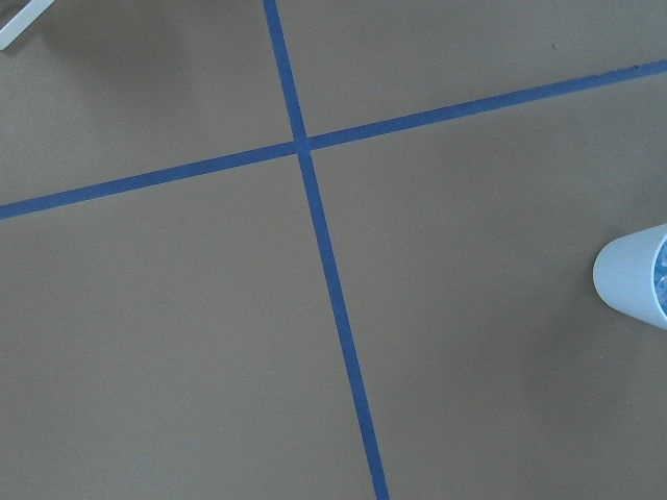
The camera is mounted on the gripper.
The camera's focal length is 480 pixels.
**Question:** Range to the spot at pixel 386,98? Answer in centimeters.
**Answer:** Estimated at 36.5 cm.

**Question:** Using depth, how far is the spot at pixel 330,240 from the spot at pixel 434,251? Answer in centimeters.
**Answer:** I get 7.8 cm.

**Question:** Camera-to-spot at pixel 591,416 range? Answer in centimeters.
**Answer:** 36.6 cm.

